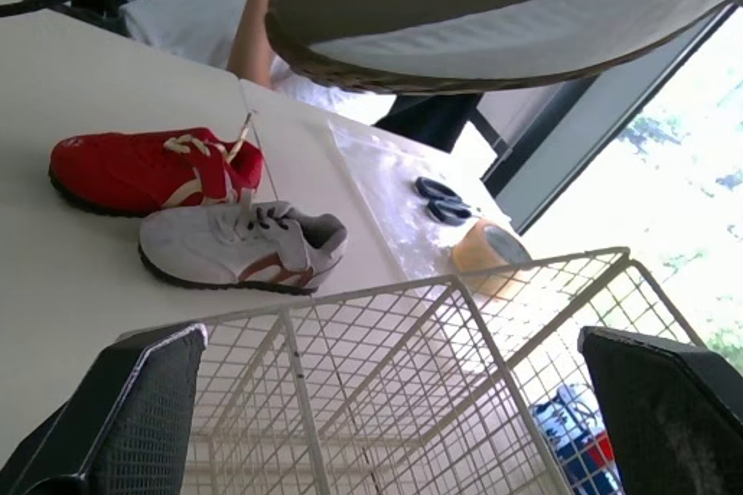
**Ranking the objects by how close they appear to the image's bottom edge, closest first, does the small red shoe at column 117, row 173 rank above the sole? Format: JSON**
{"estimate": "no"}

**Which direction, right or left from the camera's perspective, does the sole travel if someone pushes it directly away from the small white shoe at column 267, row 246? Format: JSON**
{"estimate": "left"}

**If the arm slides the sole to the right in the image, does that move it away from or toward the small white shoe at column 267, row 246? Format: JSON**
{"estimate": "toward"}

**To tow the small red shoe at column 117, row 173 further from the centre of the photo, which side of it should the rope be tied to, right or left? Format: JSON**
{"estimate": "left"}

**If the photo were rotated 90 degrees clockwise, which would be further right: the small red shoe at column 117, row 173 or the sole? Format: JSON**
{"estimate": "the small red shoe"}

